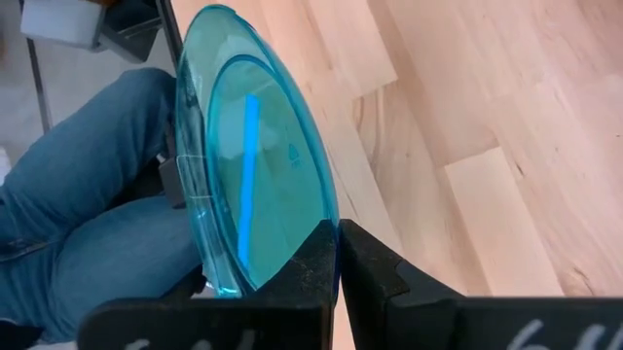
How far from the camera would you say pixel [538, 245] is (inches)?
8.2
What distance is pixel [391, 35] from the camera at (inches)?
9.9
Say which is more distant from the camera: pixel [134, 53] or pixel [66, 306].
pixel [134, 53]
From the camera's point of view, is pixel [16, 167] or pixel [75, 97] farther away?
pixel [75, 97]
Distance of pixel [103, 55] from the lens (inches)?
62.4
